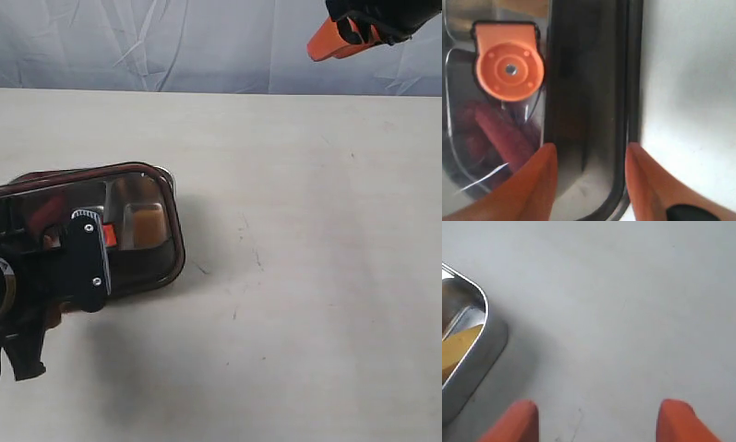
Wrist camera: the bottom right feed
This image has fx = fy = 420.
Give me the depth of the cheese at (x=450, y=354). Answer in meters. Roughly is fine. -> around 0.39 meters
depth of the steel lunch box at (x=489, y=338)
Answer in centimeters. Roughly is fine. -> around 39 centimeters
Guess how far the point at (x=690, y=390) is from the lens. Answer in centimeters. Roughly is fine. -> around 36 centimeters
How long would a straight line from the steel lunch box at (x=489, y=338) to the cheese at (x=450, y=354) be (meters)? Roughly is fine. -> around 0.04 meters
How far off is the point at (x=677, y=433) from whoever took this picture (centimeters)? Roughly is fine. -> around 10 centimeters
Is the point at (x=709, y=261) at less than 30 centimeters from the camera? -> no
